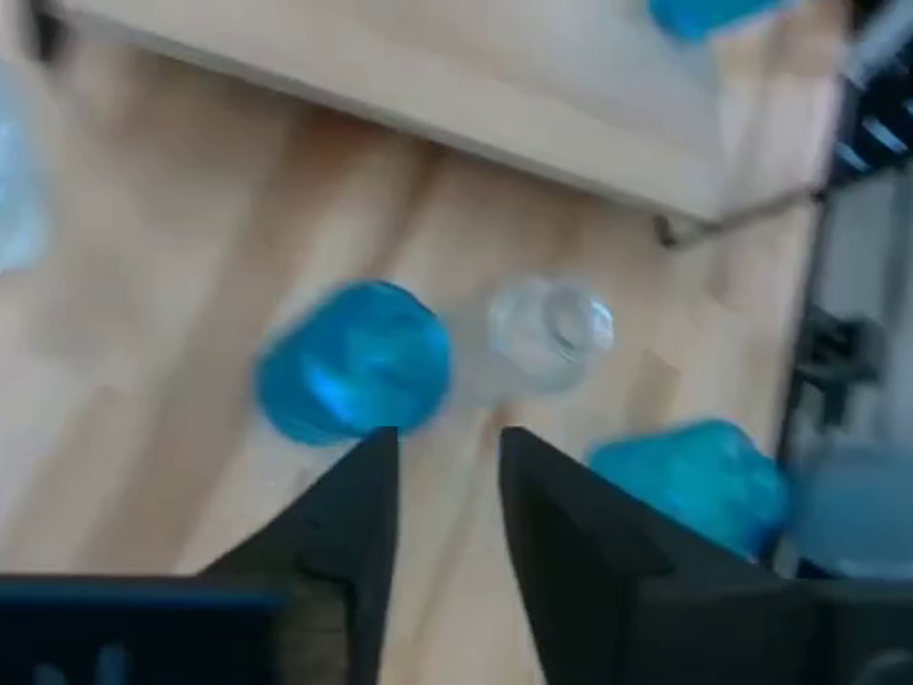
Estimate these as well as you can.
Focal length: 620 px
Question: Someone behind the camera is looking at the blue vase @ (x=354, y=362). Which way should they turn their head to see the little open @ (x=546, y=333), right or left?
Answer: right

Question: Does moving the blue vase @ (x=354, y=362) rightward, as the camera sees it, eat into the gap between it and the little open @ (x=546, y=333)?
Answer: yes

